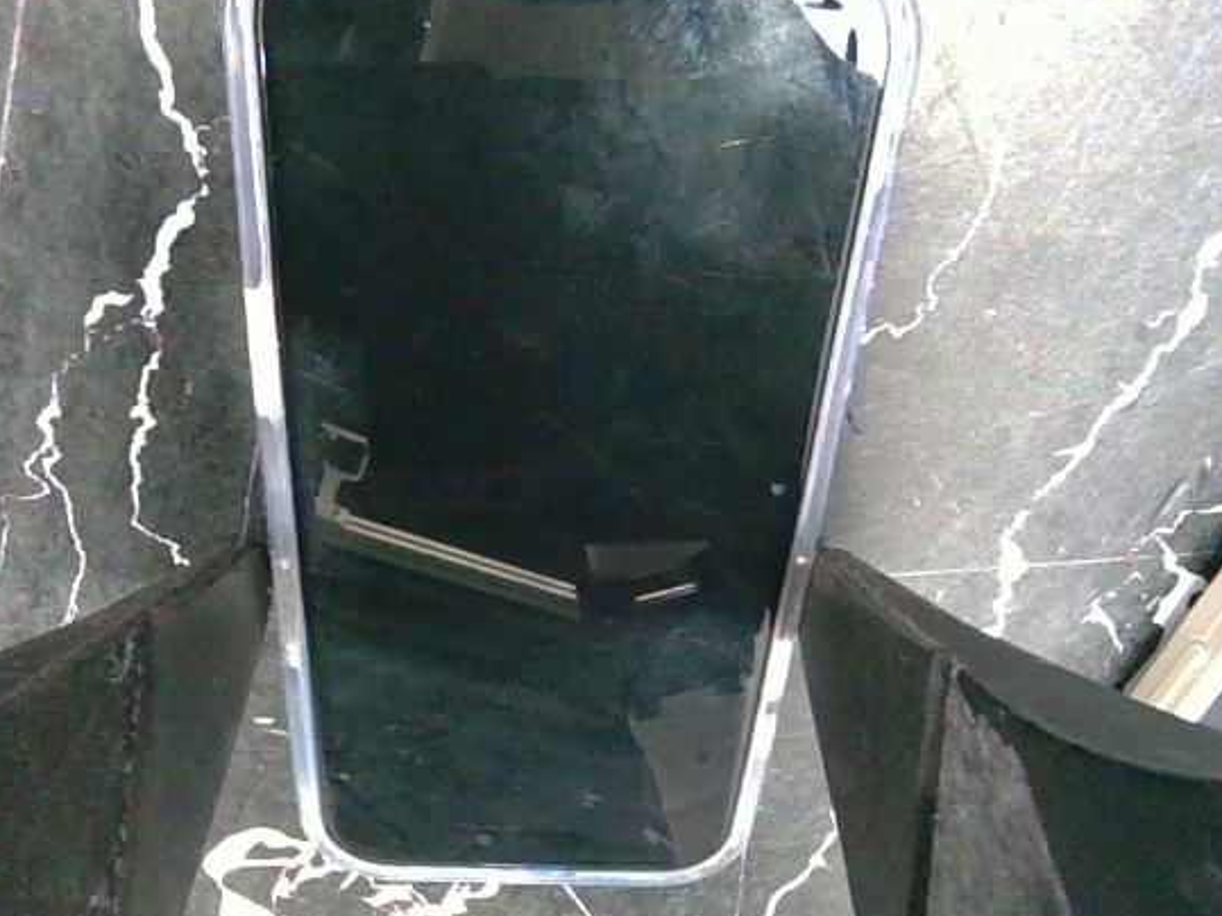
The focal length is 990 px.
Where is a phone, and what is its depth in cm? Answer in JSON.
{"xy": [572, 100], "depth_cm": 11.3}
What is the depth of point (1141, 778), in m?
0.062
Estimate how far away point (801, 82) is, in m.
0.113
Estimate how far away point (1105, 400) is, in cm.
13.9
